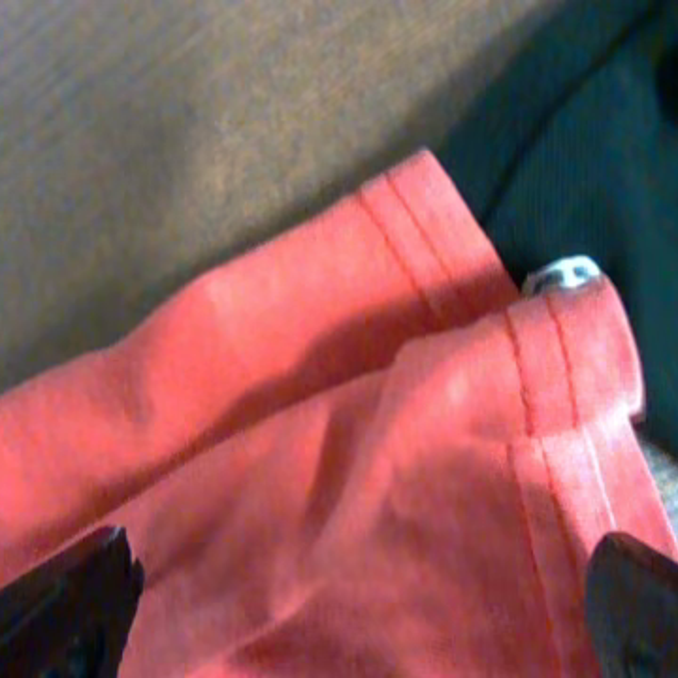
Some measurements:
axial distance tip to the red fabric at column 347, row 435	0.7 in.
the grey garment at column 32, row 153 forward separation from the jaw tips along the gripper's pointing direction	3.3 in.
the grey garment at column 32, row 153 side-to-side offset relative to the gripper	3.2 in to the left.
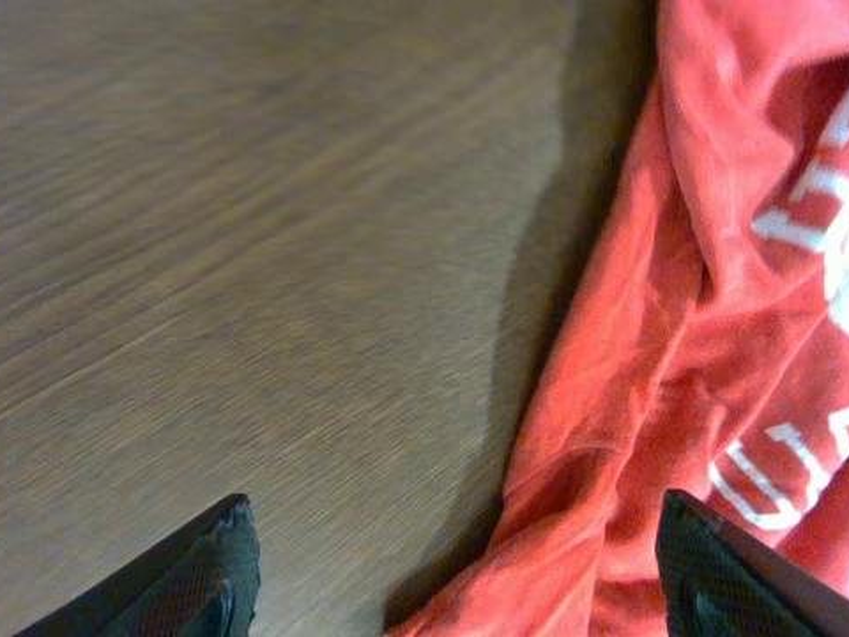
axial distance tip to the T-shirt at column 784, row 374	4.6 in.
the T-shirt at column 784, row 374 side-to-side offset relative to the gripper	4.8 in to the right.
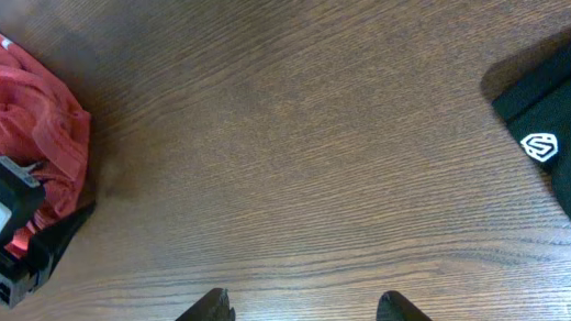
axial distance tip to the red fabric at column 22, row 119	8.8 in.
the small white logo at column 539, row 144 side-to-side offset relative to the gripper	4.9 in to the right.
